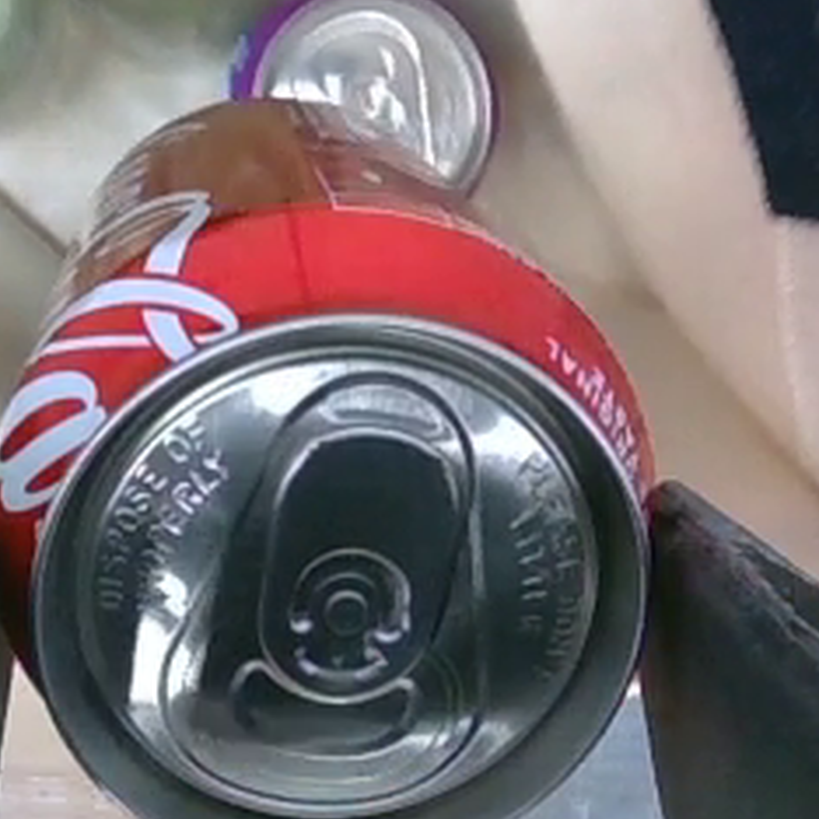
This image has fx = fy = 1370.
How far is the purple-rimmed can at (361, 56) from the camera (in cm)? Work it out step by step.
Real size ~ 5.3 cm
Edge pixels: (279, 19), (496, 117)
Size in the image = sqrt((496 - 279)**2 + (117 - 19)**2) = 238 px
Distance from the camera = focal length * real size / size in the image = 1370 * 5.3 / 238 = 30.5 cm
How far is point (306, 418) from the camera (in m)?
0.12
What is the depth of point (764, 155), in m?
0.20
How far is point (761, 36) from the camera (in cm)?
18.7
